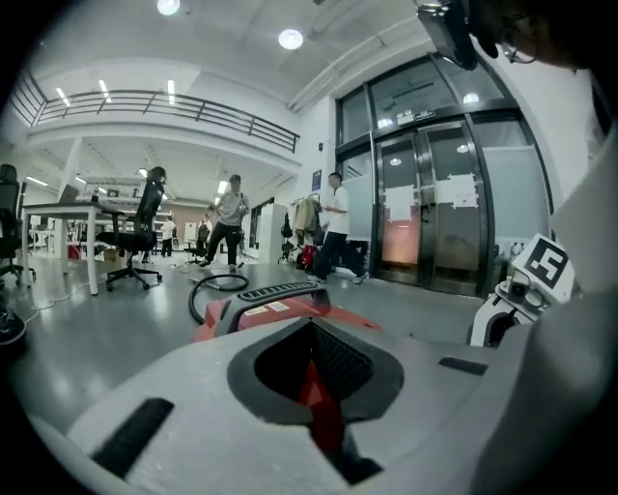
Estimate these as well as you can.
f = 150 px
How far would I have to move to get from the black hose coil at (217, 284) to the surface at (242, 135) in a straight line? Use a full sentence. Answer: Taking depth into account, the black hose coil at (217, 284) and the surface at (242, 135) are 3.11m apart.
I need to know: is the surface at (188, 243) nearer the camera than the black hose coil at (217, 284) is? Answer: No
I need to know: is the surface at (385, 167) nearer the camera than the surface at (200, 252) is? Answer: Yes
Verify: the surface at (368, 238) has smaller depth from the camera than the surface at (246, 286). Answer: No
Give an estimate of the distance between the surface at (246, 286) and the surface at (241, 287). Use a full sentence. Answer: The real-world distance between the surface at (246, 286) and the surface at (241, 287) is approximately 0.10m.
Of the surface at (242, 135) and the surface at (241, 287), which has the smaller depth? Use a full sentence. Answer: Checking the surface at (242, 135) against the surface at (241, 287), the one with less depth is the surface at (241, 287).
